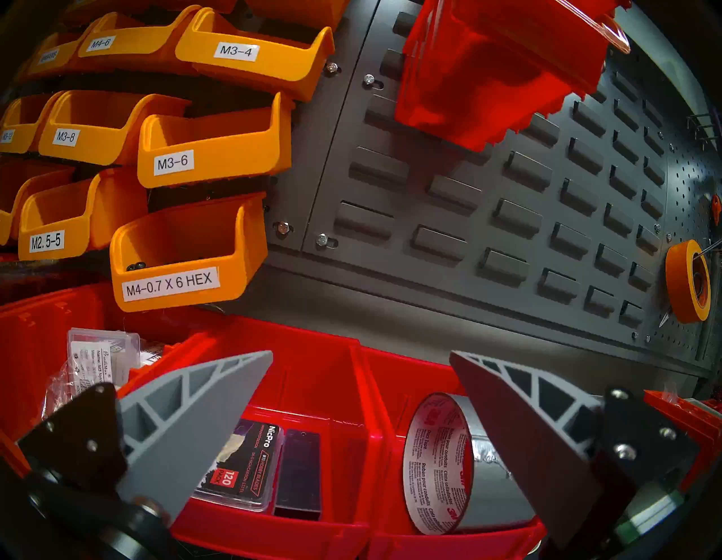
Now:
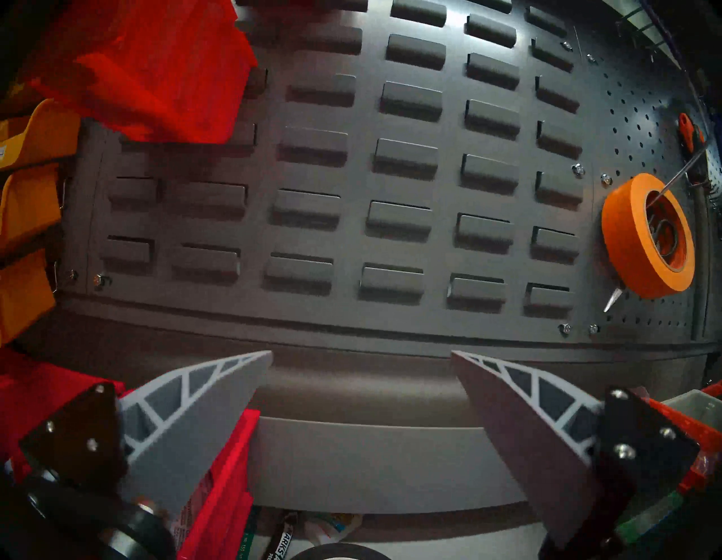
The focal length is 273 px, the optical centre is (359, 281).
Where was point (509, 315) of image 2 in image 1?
[612, 321]
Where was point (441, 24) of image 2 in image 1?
[602, 102]
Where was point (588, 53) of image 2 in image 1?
[670, 143]
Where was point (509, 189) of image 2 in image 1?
[625, 233]
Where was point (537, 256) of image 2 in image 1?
[631, 283]
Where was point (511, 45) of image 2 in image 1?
[635, 130]
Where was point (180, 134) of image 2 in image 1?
[466, 137]
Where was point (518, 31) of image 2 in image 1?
[639, 119]
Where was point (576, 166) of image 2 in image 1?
[656, 225]
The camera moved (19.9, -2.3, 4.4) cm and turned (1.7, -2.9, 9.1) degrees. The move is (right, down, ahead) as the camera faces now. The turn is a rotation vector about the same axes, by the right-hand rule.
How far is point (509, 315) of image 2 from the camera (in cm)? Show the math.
Same point in image 1: (612, 321)
Lens distortion: too large to triangulate
Estimated depth ≈ 23.0 cm
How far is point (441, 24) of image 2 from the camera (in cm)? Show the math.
Same point in image 1: (602, 102)
Lens distortion: too large to triangulate
Estimated depth ≈ 21.0 cm
